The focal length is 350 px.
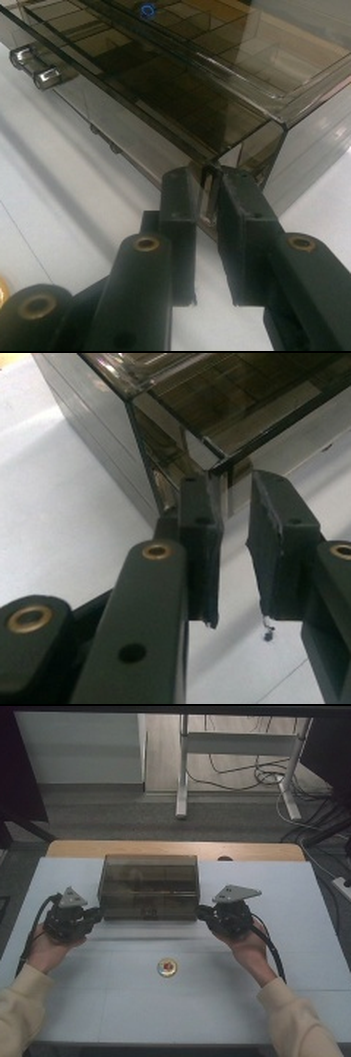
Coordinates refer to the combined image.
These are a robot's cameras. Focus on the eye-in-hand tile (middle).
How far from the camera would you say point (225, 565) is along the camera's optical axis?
0.181m

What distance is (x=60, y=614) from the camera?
0.065 metres

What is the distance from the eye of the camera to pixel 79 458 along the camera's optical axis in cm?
22.8

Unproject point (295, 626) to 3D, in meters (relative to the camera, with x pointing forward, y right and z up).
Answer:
(0.161, 0.058, -0.047)

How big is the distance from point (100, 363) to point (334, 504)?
5.71 inches

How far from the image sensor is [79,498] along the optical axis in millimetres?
212

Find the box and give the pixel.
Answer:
[229,390]

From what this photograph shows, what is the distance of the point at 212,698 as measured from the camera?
15.0 centimetres

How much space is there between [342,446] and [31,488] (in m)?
0.194

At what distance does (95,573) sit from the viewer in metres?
0.187

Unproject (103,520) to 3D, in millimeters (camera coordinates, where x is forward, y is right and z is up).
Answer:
(203, -41, 5)

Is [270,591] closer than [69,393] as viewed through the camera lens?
Yes

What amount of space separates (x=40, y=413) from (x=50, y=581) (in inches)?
5.11

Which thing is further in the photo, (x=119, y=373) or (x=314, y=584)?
(x=119, y=373)

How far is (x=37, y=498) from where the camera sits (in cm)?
21.5

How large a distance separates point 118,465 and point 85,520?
46 mm

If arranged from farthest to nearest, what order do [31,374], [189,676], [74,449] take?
1. [31,374]
2. [74,449]
3. [189,676]

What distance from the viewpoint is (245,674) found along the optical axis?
0.154m
